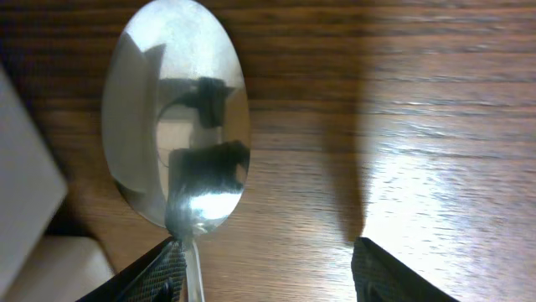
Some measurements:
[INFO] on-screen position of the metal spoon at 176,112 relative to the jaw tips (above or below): above
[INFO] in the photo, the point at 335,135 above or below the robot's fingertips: above
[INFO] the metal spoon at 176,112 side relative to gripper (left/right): left
